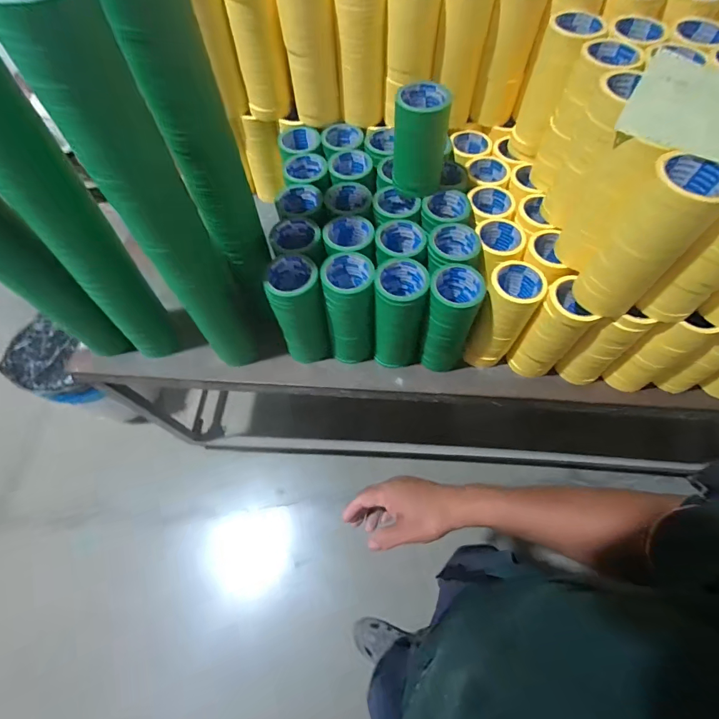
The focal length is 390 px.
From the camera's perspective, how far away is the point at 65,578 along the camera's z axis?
140.3 cm

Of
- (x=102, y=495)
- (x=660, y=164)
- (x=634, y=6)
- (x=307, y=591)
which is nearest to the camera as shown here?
(x=660, y=164)

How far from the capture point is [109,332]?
32.21 inches

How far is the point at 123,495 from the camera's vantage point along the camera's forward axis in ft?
4.98

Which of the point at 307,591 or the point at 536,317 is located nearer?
the point at 536,317

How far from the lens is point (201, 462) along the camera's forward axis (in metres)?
1.55

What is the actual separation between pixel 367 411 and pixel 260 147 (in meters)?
0.91

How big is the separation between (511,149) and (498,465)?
105.9 centimetres

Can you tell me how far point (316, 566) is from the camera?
1301 mm

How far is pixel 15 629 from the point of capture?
1.31 m

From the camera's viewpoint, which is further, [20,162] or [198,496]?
[198,496]

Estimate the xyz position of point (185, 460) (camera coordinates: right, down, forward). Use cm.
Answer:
(-67.5, 39.5, 155.7)

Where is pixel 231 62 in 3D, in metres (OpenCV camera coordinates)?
(-0.263, -0.613, 0.815)

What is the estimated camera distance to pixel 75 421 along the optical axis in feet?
5.49

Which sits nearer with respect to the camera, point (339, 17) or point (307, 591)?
point (339, 17)

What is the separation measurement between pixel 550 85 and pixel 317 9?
44.6 centimetres

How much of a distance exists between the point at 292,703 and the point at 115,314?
3.881ft

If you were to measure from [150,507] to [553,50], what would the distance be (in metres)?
1.78

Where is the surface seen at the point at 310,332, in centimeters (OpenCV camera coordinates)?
(-9.6, -5.4, 78.4)

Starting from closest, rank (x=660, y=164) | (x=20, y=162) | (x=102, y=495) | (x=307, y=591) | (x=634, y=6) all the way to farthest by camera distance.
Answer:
(x=660, y=164) < (x=20, y=162) < (x=634, y=6) < (x=307, y=591) < (x=102, y=495)

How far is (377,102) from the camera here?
0.85 meters

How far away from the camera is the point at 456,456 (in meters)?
1.45

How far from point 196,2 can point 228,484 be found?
4.600 ft
